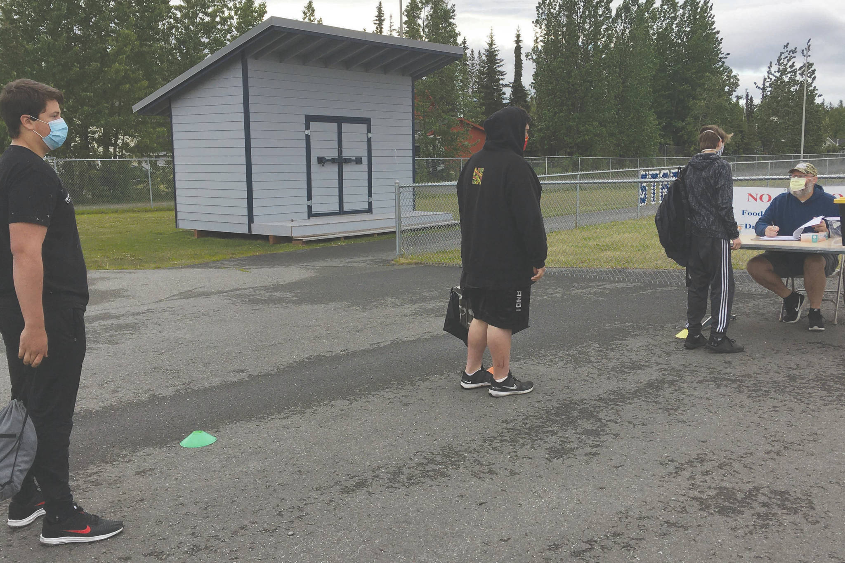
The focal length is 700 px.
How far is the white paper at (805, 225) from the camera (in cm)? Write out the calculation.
Endpoints: (792, 238), (823, 216)
Physical size ≈ 35.6 cm
Apparent size = sqrt((823 - 792)^2 + (238 - 216)^2) = 38 px
Depth = focal length * physical size / apparent size = 700 * 35.6 / 38 = 655.8 cm
